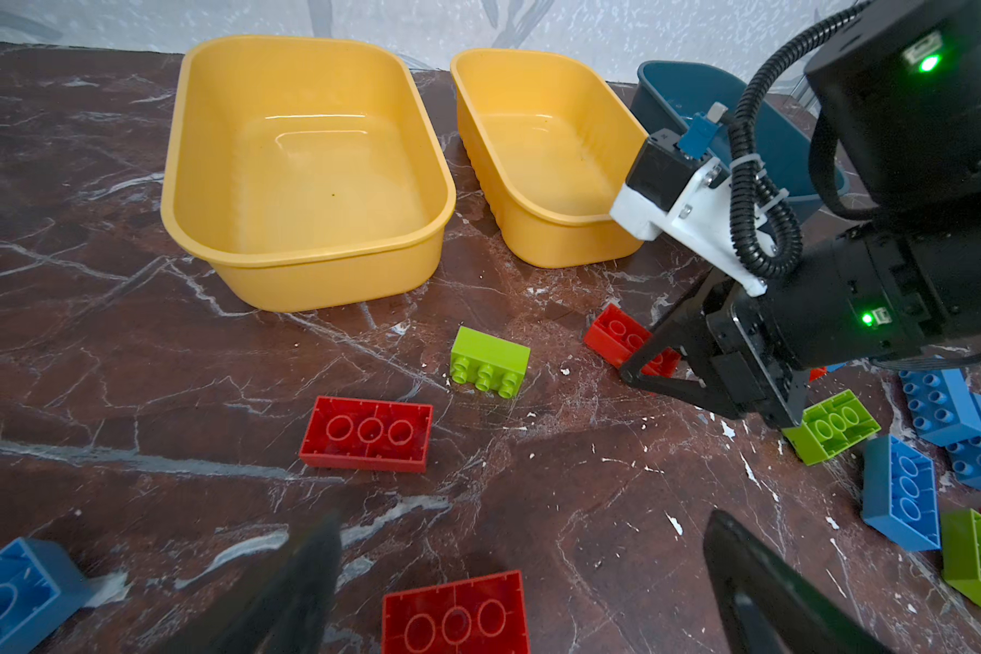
If you ran np.flipud on the photo, which side would the blue brick at (899,507) appear on, left or right? Format: JSON
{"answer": "right"}
After the wrist spins the camera half a turn around its viewing axis, where would the red lego at (365,434) be relative to the blue brick at (899,507): right or left? Format: JSON
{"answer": "right"}
